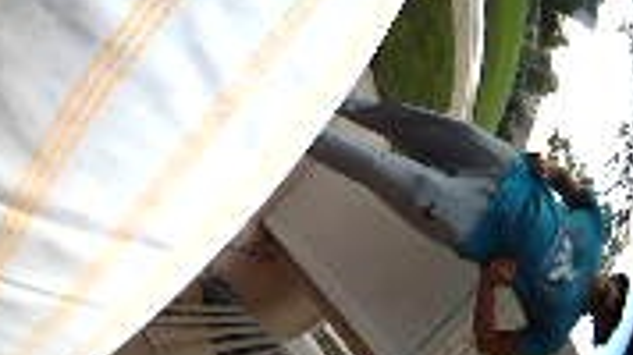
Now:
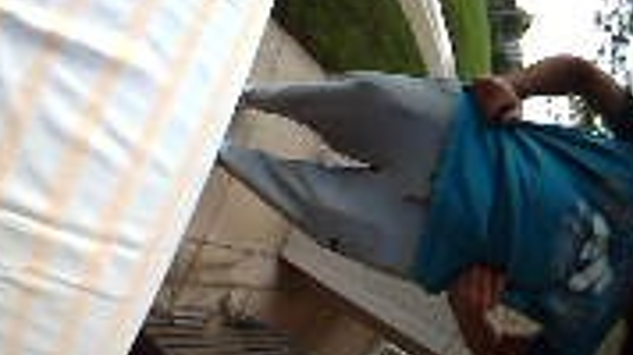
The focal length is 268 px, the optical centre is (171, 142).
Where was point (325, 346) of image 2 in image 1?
[276, 316]
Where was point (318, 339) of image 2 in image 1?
[271, 308]
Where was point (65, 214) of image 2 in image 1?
[60, 193]
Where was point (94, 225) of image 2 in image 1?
[110, 215]
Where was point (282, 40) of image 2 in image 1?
hidden
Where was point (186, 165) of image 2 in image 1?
[283, 137]
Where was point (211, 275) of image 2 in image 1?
hidden
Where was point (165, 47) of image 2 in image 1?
out of view
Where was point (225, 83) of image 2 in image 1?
[368, 26]
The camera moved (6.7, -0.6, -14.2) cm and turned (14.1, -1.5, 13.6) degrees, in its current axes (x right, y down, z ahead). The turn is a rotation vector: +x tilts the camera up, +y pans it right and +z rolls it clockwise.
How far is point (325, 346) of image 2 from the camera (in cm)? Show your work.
Match in image 1: (276, 316)
Lens distortion: too large to triangulate
Depth by eye ≈ 239.1 cm
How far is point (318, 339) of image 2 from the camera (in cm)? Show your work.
Match in image 1: (271, 308)
Lens distortion: too large to triangulate
Depth by eye ≈ 227.6 cm
